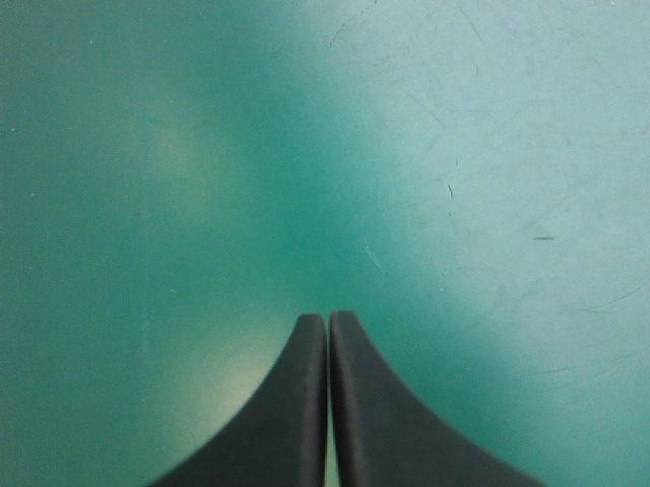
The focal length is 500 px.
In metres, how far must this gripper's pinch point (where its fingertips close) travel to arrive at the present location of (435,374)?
0.153

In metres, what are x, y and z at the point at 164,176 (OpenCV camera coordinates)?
(-0.099, -0.027, 0.319)

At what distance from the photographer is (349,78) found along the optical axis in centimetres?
30.1

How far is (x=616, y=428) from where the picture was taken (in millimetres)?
231

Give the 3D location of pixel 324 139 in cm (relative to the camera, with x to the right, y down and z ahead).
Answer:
(0.2, -4.7, 29.7)

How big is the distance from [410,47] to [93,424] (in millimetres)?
287

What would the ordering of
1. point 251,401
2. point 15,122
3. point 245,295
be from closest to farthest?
point 251,401 → point 245,295 → point 15,122

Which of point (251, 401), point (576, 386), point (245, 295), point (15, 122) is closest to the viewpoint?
point (251, 401)

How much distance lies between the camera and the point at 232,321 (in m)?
0.287

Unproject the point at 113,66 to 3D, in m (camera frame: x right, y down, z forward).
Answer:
(-0.143, -0.105, 0.348)

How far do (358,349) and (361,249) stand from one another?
18.2cm

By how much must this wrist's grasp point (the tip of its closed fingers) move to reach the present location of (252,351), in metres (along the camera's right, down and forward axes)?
(-0.040, 0.043, 0.160)

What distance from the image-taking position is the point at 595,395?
235 millimetres

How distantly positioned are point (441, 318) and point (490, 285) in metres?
0.030

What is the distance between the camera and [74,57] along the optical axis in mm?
358

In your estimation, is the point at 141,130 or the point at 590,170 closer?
the point at 590,170

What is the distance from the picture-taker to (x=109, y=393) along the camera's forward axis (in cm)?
29.6

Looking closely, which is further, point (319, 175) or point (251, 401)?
point (319, 175)

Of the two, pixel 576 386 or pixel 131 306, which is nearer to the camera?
pixel 576 386

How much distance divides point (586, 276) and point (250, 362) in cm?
17.9

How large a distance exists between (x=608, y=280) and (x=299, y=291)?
155mm

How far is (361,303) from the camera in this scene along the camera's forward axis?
0.271 metres

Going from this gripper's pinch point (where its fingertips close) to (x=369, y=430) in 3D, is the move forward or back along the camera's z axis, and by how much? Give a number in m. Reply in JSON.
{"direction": "back", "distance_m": 0.050}

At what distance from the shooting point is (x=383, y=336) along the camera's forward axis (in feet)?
0.868

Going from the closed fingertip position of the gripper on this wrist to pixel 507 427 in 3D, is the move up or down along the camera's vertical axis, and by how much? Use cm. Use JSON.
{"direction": "down", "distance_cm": 6.8}

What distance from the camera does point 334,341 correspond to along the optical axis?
0.101m

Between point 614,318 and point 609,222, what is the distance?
1.82 inches
